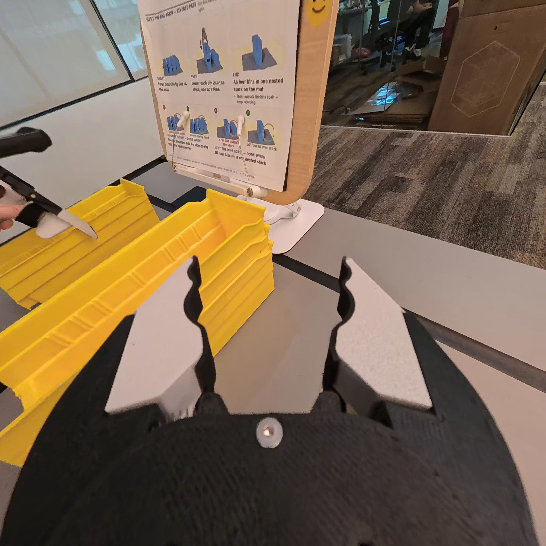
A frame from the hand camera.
Input: Please determine how far apart the spot at pixel column 128, row 389 and the spot at pixel column 541, row 10 are. I need it in m.
Output: Approx. 2.64m
Input: The spot at pixel column 24, row 270 to the spot at pixel column 10, row 66, how far? I need it in m.
Output: Approx. 2.76m
Input: I need the actual distance from the spot at pixel column 493, row 83 to the spot at pixel column 532, row 200, not the on-screen one. I need it in m.
Output: Approx. 1.01m
Input: Can you tell how far the spot at pixel column 360, row 283 is from the camera? I need it in m.
Output: Approx. 0.10m
Input: What is the depth value of the spot at pixel column 541, row 10? I need it in m.
Output: Approx. 1.37m
Input: What distance is the spot at pixel column 128, row 389 from the camera at? I need it in m.
Output: Approx. 0.06m
